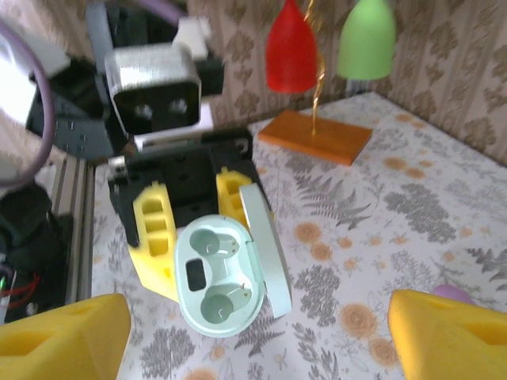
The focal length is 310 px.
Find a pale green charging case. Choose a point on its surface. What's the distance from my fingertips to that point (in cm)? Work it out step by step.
Where the fingertips would meet: at (259, 307), depth ≈ 9.3 cm
Pale green charging case: at (227, 265), depth ≈ 15.0 cm
Forward = object depth - fingertip depth = 15.0 - 9.3 = 5.7 cm
Right of the fingertips ≈ -1.5 cm
Down from the fingertips ≈ 0.1 cm
Distance = sqrt(forward^2 + right^2 + down^2) = sqrt(5.7^2 + (-1.5)^2 + 0.1^2) = 5.9 cm
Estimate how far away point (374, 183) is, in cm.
54.5
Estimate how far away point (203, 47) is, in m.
0.164
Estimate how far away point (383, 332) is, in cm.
35.2
